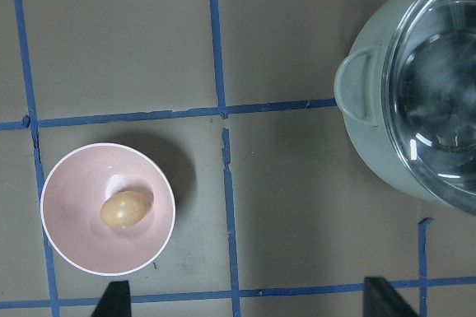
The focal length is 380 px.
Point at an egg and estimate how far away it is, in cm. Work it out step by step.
Position in the image: (125, 208)
Endpoints: (108, 225), (140, 193)
Size in pixels = sqrt((140 - 108)^2 + (225 - 193)^2) = 45 px
True size ≈ 5.2 cm
Depth = focal length * true size / size in pixels = 380 * 5.2 / 45 = 43.9 cm
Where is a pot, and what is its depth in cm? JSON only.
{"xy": [380, 83], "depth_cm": 33.6}
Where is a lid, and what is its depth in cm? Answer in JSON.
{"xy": [429, 90], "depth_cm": 41.4}
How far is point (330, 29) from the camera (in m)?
0.46
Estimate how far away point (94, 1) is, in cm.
46.3
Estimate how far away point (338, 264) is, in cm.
48.7
